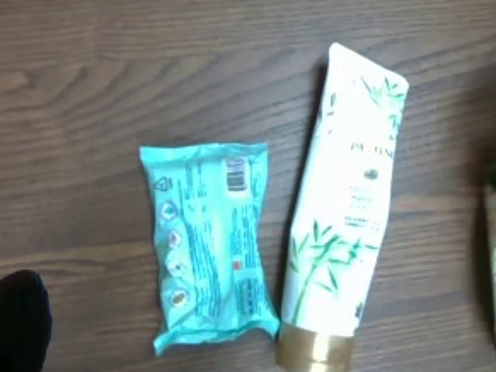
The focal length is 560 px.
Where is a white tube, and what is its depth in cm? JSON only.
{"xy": [340, 215], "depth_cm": 36.4}
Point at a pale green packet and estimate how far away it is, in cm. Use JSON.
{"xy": [208, 180], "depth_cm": 36.5}
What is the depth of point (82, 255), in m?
0.365
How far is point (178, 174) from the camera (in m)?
0.365
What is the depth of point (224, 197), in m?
0.362
